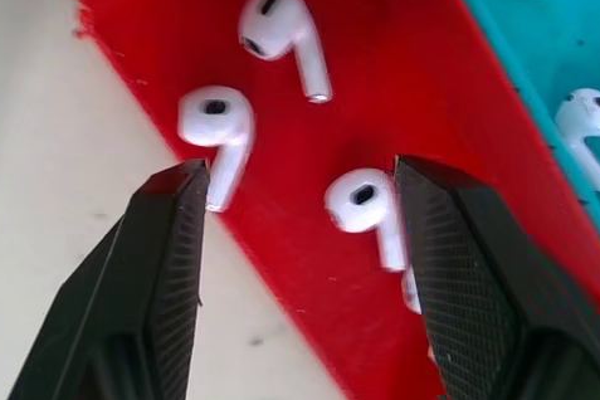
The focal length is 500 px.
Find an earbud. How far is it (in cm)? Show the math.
Pixel: (278, 25)
Endpoints: (248, 2), (325, 65)
Span in the image = sqrt((325 - 248)**2 + (65 - 2)**2) = 99 px
True span ~ 3.2 cm
Depth = focal length * true span / span in the image = 500 * 3.2 / 99 = 16.2 cm
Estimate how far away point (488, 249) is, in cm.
6.4
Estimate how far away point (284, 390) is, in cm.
17.0
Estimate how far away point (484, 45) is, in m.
0.145
